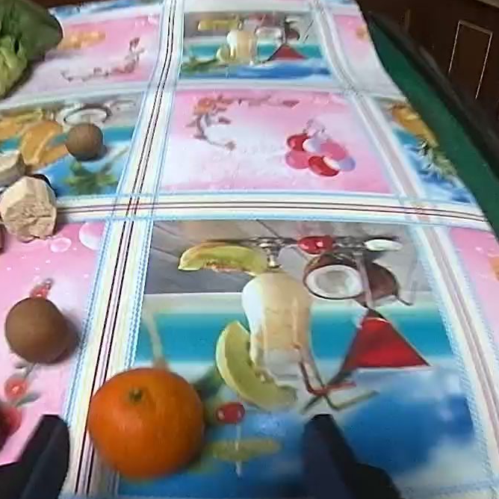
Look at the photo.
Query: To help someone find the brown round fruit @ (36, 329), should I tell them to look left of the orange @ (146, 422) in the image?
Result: Yes
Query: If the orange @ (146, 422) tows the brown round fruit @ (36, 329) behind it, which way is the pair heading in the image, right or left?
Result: Right
